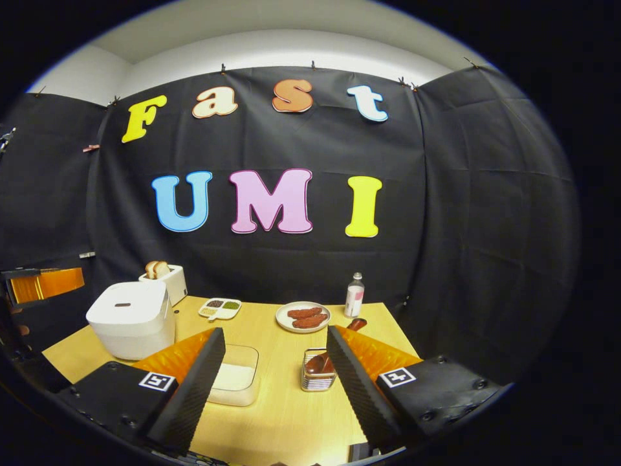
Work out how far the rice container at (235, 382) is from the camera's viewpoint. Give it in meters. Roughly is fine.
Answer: Looks like 0.34 meters.
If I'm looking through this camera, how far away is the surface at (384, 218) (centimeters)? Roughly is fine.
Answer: Estimated at 95 centimeters.
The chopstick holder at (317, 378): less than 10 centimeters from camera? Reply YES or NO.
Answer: NO
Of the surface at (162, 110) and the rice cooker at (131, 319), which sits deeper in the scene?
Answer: The surface at (162, 110).
